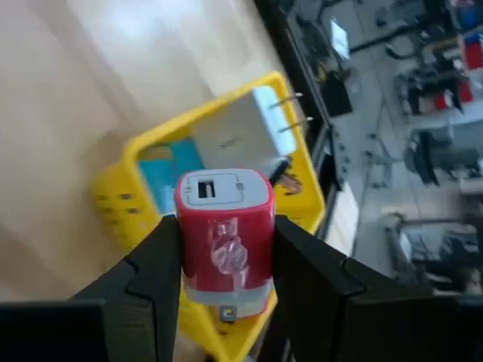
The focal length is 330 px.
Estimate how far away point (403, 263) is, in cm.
375.1
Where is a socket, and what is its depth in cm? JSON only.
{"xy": [221, 188], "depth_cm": 9.7}
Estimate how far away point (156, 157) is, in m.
0.168
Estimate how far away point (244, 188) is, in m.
0.097
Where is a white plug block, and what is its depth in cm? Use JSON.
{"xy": [239, 127], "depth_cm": 16.8}
